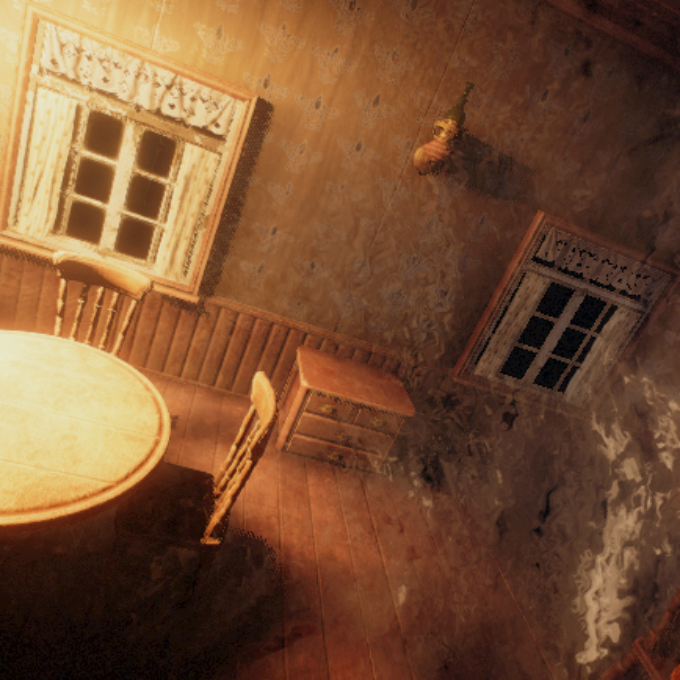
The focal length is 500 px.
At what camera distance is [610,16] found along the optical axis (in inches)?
142

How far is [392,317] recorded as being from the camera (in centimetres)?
447

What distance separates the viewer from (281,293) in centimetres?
423

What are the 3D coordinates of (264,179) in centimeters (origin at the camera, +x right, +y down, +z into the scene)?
(-59, -124, 381)

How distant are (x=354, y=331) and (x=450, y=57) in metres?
2.26

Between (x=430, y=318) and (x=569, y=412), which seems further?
(x=569, y=412)

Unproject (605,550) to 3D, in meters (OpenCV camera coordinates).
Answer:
(2.39, 1.90, 4.71)

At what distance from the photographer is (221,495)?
2588 mm

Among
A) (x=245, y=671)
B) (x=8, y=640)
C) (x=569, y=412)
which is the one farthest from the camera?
(x=569, y=412)

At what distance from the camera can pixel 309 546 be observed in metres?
3.34

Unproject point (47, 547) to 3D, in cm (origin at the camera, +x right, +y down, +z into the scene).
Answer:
(-150, 106, 254)

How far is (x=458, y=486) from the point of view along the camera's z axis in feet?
15.4

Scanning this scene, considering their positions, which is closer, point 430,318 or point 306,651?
point 306,651

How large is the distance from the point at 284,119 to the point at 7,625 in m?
3.41

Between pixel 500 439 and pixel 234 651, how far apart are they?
346 cm

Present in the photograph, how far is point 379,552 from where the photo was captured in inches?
140

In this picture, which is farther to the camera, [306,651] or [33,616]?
[306,651]

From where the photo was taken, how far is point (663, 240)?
451 cm

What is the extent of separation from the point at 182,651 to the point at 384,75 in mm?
3780

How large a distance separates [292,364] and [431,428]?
1571 millimetres

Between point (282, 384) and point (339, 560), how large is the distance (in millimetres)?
1691

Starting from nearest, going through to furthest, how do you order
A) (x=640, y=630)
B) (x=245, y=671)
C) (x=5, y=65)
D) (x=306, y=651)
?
(x=245, y=671), (x=306, y=651), (x=5, y=65), (x=640, y=630)

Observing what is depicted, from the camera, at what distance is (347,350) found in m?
4.51
